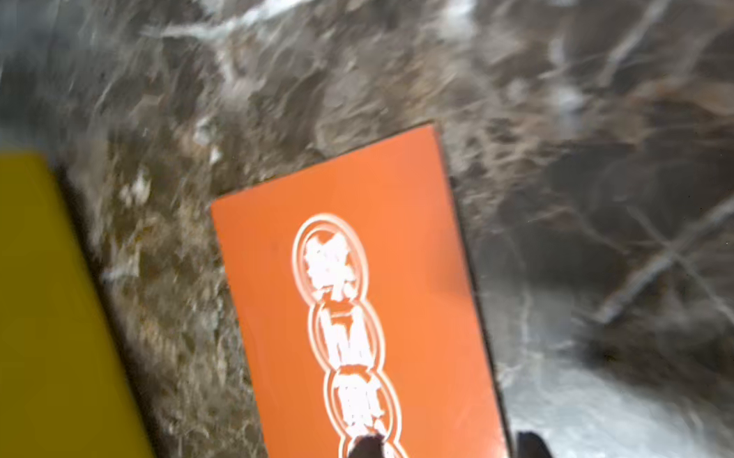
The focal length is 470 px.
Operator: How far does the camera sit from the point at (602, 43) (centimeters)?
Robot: 8.7
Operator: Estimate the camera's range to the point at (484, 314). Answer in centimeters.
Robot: 11.8
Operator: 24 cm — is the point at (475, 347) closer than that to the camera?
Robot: Yes
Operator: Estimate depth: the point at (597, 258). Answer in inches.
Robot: 3.8
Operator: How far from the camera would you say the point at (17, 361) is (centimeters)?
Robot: 22.5
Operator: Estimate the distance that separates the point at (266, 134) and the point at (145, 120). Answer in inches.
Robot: 3.0
